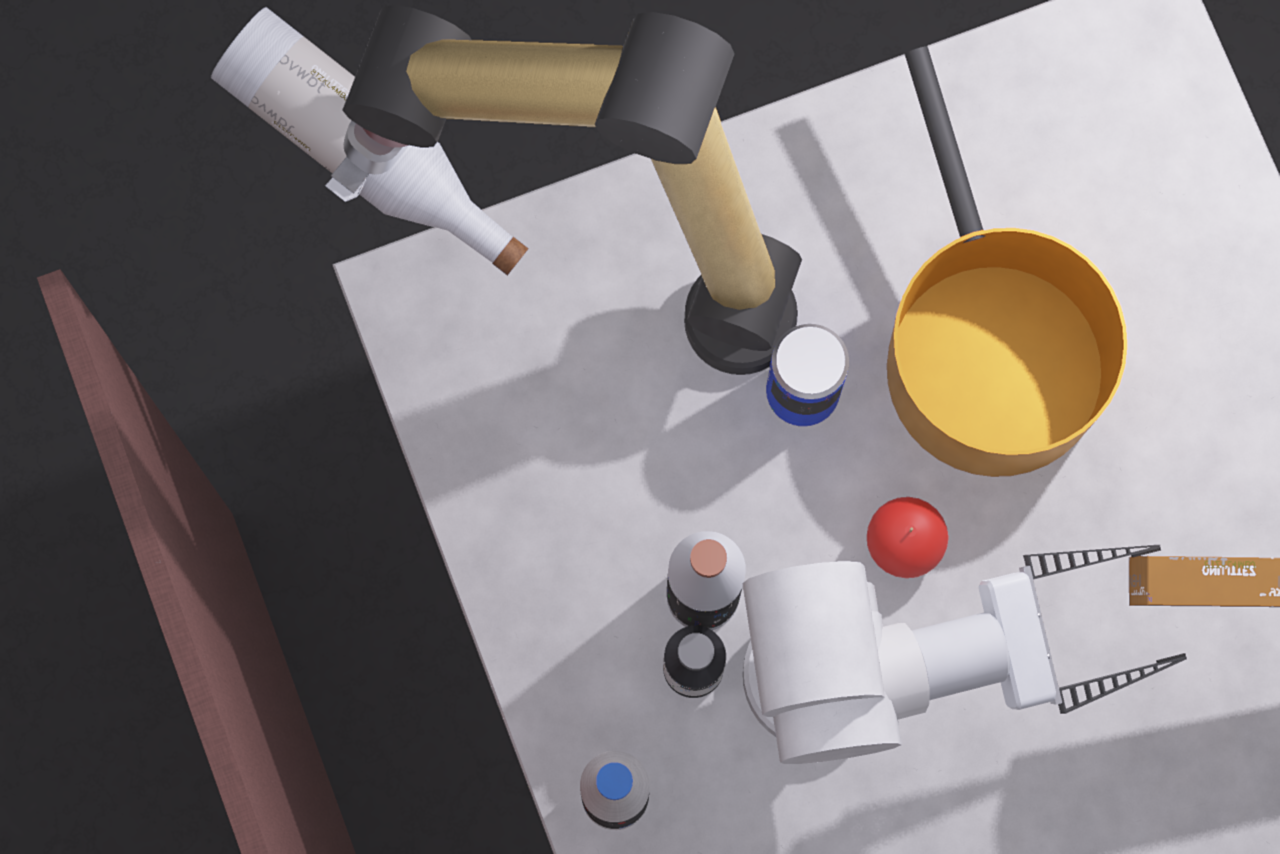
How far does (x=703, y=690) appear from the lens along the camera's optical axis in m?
2.64

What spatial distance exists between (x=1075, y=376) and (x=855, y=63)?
42.53 inches

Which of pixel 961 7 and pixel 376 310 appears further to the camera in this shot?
pixel 961 7

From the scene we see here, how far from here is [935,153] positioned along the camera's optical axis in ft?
8.73

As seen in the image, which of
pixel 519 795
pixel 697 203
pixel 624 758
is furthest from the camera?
pixel 519 795

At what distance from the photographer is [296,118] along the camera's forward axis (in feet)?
8.49

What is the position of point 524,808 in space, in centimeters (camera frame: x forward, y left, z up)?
(354.8, 13.3, -44.0)

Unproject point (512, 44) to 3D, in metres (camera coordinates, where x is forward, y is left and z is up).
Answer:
(2.259, 0.094, 0.281)

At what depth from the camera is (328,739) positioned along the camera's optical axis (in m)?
3.56

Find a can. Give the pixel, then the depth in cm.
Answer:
(807, 374), 261.7 cm

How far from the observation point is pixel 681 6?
3.75 meters

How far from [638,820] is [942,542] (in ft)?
1.17

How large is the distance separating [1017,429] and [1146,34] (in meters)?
0.39

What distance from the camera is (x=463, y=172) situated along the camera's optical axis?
370.6 cm

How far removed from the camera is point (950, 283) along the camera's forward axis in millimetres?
2756

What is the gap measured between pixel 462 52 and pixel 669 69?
7.76 inches

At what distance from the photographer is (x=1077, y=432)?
102.95 inches

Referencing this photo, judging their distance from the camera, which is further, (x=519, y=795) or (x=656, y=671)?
(x=519, y=795)
